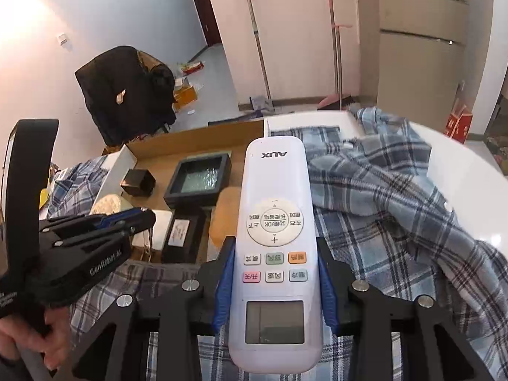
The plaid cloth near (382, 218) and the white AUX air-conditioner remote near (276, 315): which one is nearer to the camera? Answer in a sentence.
Of the plaid cloth near (382, 218) and the white AUX air-conditioner remote near (276, 315), the camera is closer to the white AUX air-conditioner remote.
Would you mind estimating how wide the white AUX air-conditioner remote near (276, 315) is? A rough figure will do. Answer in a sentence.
The white AUX air-conditioner remote near (276, 315) measures 0.04m across.
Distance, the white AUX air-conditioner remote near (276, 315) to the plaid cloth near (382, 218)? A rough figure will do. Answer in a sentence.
The distance separating the white AUX air-conditioner remote near (276, 315) and the plaid cloth near (382, 218) is roughly 0.16m.
